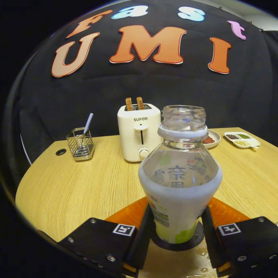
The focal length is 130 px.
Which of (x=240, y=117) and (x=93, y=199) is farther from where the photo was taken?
(x=240, y=117)

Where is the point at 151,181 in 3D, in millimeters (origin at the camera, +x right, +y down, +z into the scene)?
(7, 31, 78)

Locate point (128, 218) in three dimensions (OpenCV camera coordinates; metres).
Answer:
(-0.016, 0.078, 0.091)

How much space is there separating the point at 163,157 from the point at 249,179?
13.49 inches

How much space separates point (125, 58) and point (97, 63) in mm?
143

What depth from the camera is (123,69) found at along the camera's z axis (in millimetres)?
508

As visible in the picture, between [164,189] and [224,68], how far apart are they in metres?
0.834

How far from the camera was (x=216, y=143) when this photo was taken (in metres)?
0.420

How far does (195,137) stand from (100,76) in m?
0.601

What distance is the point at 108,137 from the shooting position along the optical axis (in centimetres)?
56.5

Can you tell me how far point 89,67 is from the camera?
0.486 m

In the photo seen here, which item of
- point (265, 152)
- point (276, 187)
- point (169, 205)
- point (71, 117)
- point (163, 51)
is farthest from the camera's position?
point (71, 117)

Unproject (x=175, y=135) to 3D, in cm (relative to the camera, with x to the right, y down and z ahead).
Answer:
(2.1, -0.2, 7.3)

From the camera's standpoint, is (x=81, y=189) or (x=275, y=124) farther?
(x=275, y=124)

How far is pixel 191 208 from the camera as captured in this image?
71 mm

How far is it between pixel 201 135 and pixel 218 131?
650mm

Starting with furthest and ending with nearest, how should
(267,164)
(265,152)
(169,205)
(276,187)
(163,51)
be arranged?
1. (163,51)
2. (265,152)
3. (267,164)
4. (276,187)
5. (169,205)

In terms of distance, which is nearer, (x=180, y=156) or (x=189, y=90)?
(x=180, y=156)

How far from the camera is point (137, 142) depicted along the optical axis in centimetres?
35.1

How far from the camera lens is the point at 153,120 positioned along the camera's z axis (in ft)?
1.078

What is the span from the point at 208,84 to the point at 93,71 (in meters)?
0.612

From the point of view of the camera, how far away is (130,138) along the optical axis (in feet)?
1.136

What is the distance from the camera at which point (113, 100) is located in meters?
0.569
